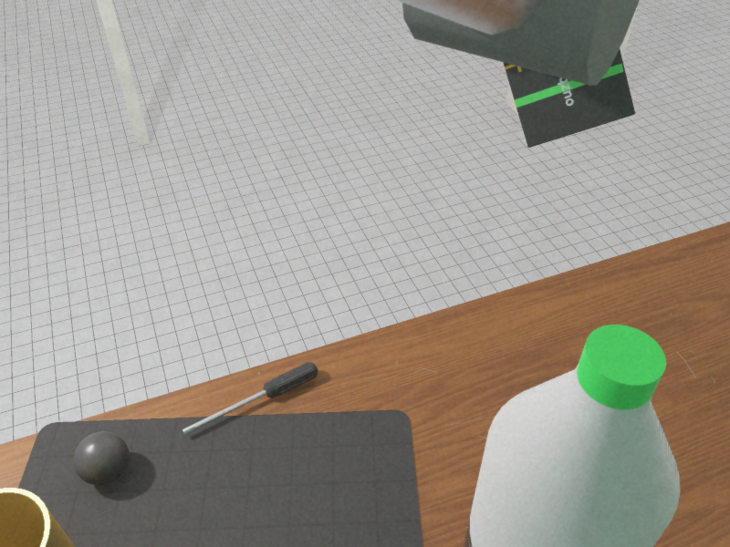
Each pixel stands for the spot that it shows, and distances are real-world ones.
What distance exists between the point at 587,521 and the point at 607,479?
21 millimetres

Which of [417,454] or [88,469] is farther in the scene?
[417,454]

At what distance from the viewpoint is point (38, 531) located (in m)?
0.49

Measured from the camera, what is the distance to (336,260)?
1667 mm

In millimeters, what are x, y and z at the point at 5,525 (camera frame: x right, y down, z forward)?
(-258, 181, 479)

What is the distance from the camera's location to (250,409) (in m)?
0.61

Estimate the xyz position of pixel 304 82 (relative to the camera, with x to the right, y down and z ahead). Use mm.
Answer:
(-210, -662, 2317)

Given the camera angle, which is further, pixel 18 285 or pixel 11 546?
pixel 18 285

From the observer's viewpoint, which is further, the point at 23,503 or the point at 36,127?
the point at 36,127

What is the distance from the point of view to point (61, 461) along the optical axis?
57.3cm

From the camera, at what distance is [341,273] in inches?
64.26

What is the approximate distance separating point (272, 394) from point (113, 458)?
14.3 centimetres

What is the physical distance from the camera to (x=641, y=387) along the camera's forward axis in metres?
0.25

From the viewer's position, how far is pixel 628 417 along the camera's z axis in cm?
26.2

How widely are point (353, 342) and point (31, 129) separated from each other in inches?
73.18

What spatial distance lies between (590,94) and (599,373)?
0.815ft

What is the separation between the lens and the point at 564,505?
28.0cm
